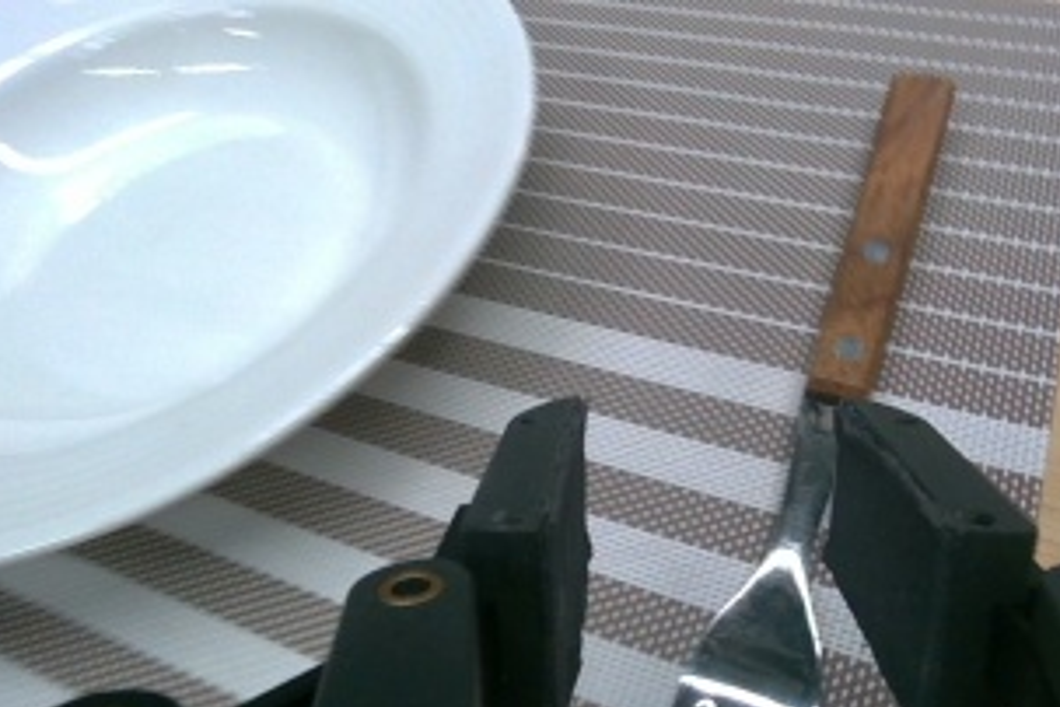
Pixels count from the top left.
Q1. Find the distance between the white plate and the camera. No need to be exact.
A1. 8 inches

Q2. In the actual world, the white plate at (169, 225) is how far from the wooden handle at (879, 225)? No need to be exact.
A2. 7 inches

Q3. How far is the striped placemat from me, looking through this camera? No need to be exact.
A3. 7 inches

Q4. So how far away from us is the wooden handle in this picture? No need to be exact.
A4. 7 inches

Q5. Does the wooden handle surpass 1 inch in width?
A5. no

